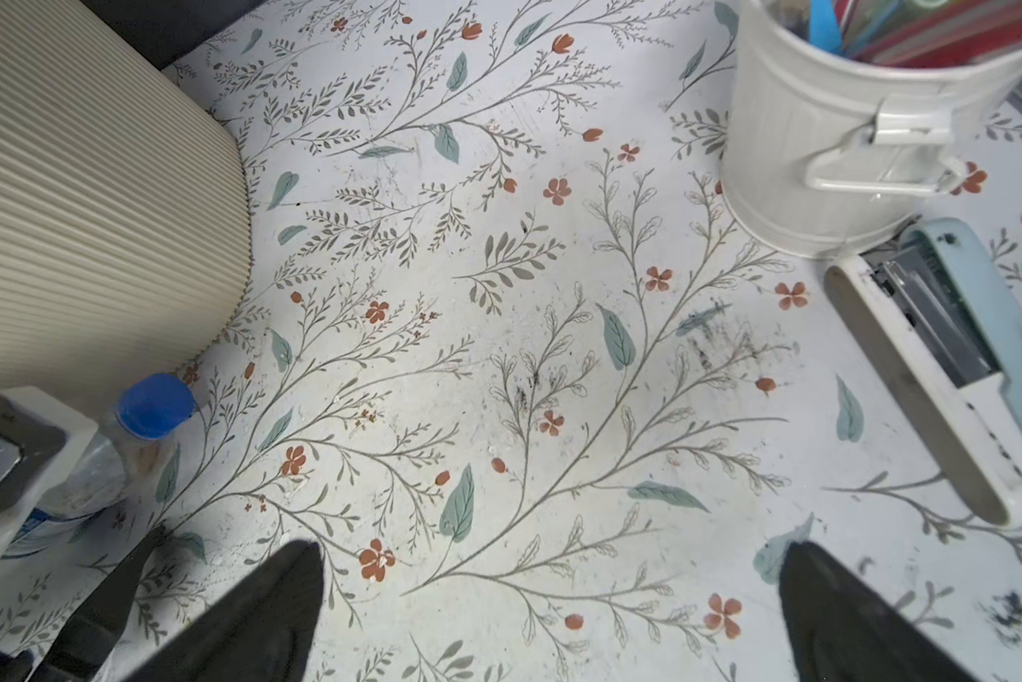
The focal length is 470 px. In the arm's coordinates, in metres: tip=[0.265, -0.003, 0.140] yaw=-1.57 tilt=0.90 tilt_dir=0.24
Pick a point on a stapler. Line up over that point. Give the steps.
Stapler: at (921, 297)
Where the gripper would land: (630, 535)
Offset right in the image: about 0.126 m
Offset up in the image: about 0.083 m
Image right, in the arm's axes = (cos(yaw), sin(yaw)) = (cos(-1.57), sin(-1.57)) = (0.001, -1.000)
Image up, in the arm's axes = (-sin(yaw), cos(yaw)) = (1.000, 0.001)
Move = offset right * image right + offset up * image up = 0.126 * (0.001, -1.000) + 0.083 * (1.000, 0.001) = (0.083, -0.126) m
New position = tip + move = (0.265, -0.003) + (0.083, -0.126) = (0.348, -0.129) m
Length of the move = sqrt(0.083^2 + (-0.126)^2) = 0.151 m
Lined up before the move (within 0.02 m)? 0.151 >= 0.02, so no
